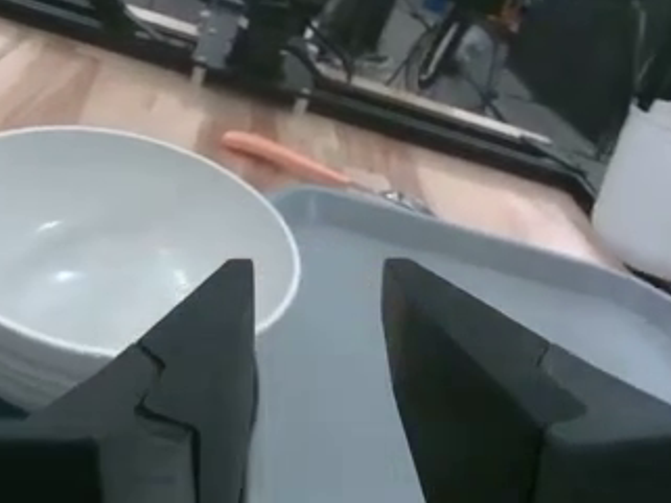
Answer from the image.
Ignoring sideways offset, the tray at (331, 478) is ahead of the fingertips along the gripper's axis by 0.134 m.
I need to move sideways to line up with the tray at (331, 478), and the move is 0.024 m to the right.
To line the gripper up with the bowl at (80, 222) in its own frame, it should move 0.092 m to the left and 0.082 m down.
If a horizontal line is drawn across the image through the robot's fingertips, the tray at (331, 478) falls below it.
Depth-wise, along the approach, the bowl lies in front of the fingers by 0.197 m.
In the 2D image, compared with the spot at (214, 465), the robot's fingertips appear higher.
